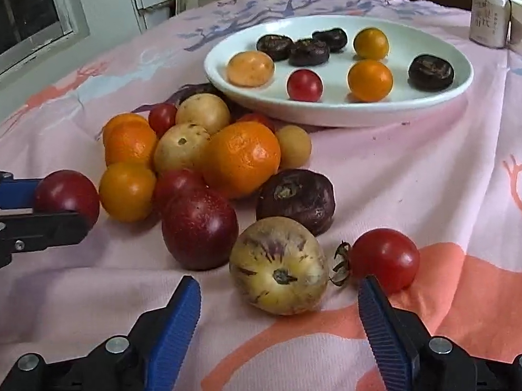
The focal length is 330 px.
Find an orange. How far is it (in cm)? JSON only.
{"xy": [242, 156], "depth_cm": 17.0}
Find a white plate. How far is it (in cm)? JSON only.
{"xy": [335, 108], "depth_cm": 19.5}
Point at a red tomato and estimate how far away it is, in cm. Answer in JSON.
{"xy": [382, 253], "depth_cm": 13.1}
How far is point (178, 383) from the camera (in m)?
0.113
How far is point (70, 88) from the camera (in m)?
0.390
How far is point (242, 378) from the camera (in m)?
0.114
